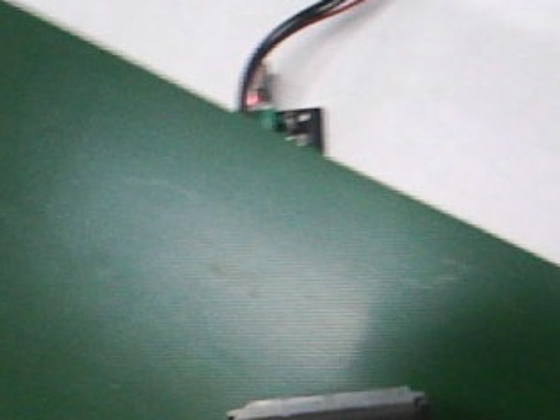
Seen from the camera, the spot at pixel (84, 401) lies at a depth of 23 centimeters.
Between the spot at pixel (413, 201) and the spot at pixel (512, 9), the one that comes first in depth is the spot at pixel (413, 201).
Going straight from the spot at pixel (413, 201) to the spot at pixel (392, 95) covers 9 centimeters.
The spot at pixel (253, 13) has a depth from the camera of 31 centimeters.
